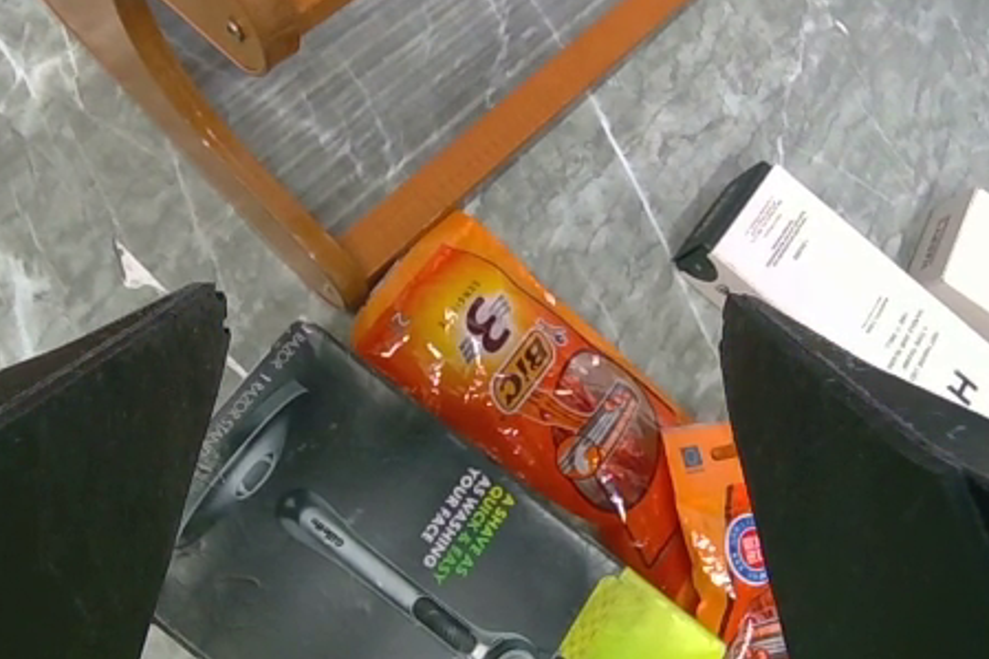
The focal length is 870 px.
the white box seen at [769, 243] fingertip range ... 0.245 meters.
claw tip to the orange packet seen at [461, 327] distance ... 0.184 meters.
